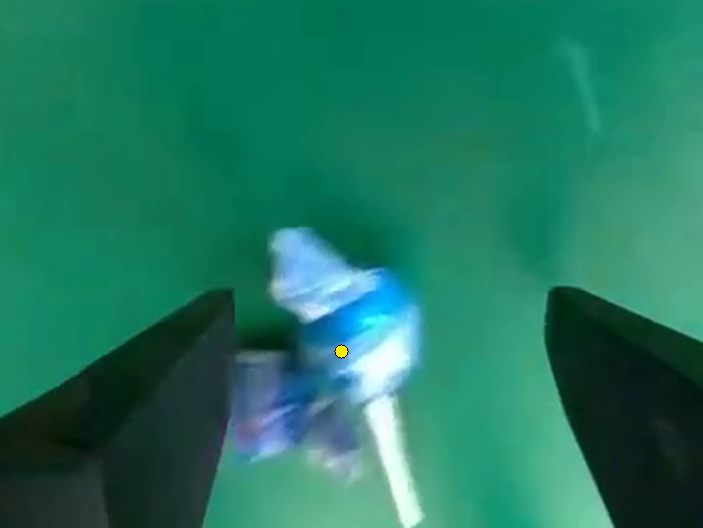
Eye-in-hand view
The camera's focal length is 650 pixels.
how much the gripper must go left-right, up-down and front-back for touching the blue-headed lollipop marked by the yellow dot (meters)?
left: 0.011 / down: 0.009 / forward: 0.003
